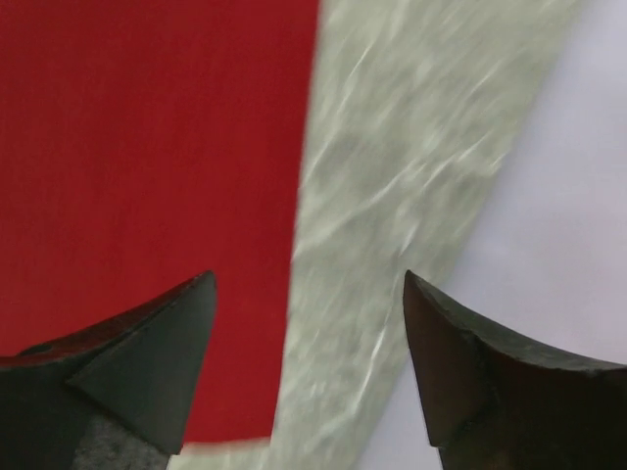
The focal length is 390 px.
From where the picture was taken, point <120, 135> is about 9.5 inches away.
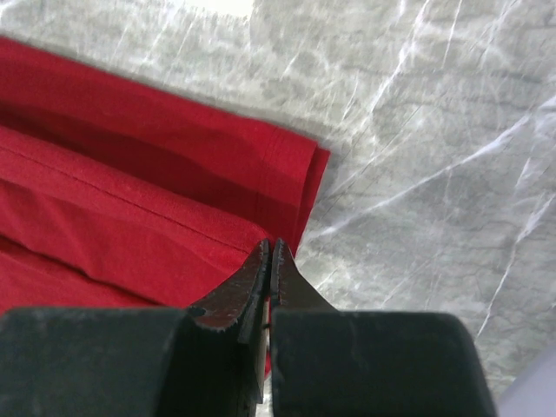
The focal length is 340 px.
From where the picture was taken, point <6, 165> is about 7.7 inches away.
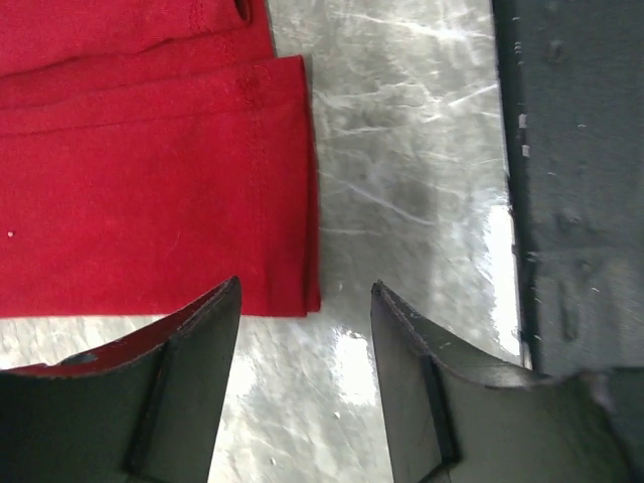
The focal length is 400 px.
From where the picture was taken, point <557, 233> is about 5.8 inches away.
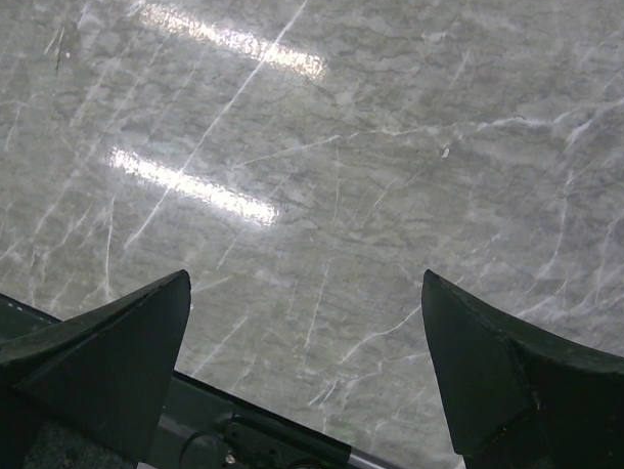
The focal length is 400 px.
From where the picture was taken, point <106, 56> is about 13.4 inches away.
